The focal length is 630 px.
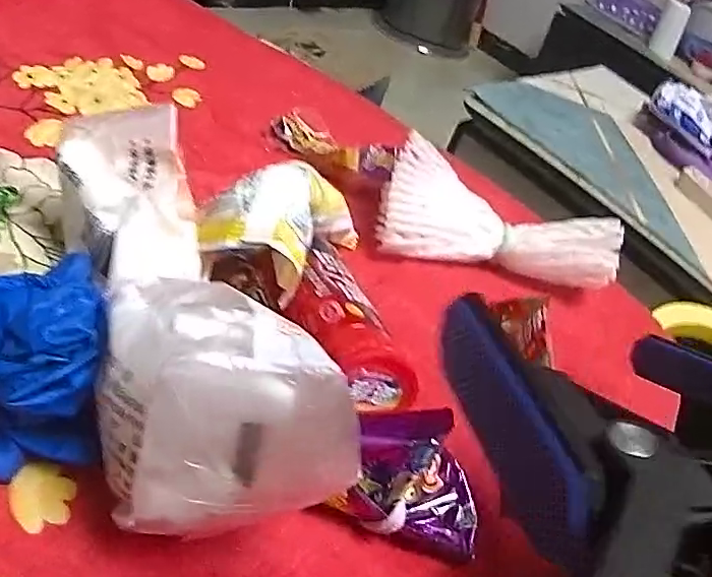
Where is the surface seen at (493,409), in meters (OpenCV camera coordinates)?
(0.024, 0.021, 0.104)

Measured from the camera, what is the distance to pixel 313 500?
15.4cm

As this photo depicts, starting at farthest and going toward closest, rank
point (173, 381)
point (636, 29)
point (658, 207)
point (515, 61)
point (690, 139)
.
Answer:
point (515, 61)
point (636, 29)
point (690, 139)
point (658, 207)
point (173, 381)

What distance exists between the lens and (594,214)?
2.820 ft

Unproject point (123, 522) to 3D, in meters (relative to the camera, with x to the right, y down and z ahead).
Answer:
(-0.055, 0.063, 0.147)

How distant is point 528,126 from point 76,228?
0.841 metres

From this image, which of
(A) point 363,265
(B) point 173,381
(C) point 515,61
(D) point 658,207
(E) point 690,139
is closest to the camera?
(B) point 173,381

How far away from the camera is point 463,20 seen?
2.346 metres

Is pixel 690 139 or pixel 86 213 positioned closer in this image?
pixel 86 213

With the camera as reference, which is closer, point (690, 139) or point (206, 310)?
point (206, 310)

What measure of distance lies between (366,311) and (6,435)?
5.00 inches

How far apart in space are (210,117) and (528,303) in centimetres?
20.5

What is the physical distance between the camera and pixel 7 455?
6.27 inches

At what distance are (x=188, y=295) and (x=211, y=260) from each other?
0.072m

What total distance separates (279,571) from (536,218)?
28.3 centimetres

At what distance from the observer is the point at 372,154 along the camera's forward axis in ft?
1.113

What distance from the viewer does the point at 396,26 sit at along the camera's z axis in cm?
238.8

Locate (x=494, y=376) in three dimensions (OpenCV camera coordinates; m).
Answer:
(0.024, 0.016, 0.105)

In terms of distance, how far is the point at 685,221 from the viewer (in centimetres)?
88.4

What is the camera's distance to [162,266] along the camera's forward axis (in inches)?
7.79

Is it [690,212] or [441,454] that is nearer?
[441,454]

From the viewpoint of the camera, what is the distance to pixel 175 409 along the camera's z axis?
0.408ft

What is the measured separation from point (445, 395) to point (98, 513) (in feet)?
0.461
